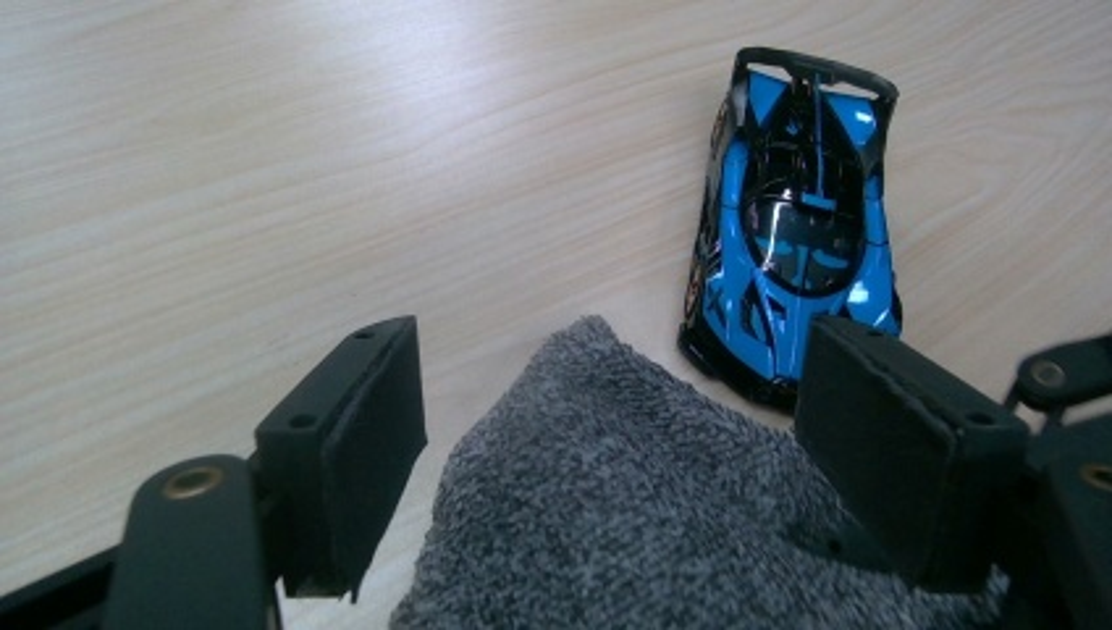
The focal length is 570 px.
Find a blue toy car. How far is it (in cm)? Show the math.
Position in the image: (793, 255)
Endpoints: (701, 215), (887, 246)
Span in pixels = √((887 - 701)² + (246 - 215)²) = 189 px
Physical span ≈ 6.5 cm
Depth = focal length · physical span / span in pixels = 570 · 6.5 / 189 = 19.6 cm
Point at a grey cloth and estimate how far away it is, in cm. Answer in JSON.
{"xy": [630, 505], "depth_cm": 11.4}
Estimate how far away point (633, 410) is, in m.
0.140
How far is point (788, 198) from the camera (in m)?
0.204
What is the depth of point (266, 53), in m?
0.255
